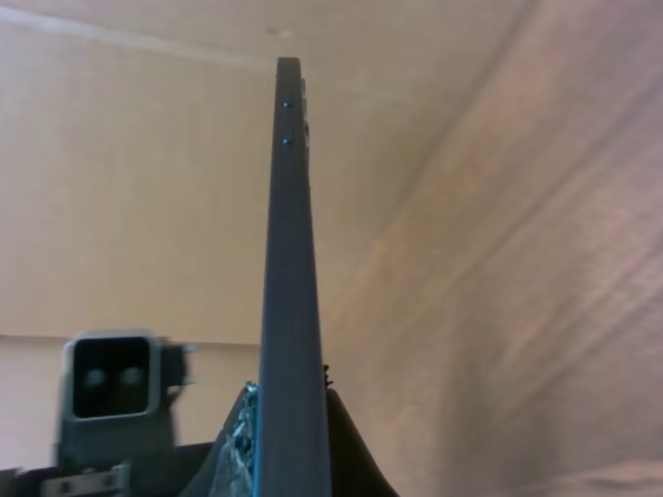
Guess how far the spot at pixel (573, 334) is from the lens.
About 37.7 centimetres.

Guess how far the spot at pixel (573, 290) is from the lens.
About 37.9 centimetres.

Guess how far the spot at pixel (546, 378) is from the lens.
About 39.9 centimetres.

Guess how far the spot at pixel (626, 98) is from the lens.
About 34.7 centimetres.

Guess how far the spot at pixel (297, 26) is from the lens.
About 42.7 centimetres.

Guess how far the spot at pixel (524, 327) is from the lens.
About 42.8 centimetres.

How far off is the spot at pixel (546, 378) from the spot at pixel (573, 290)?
Around 8.2 centimetres, point to point.

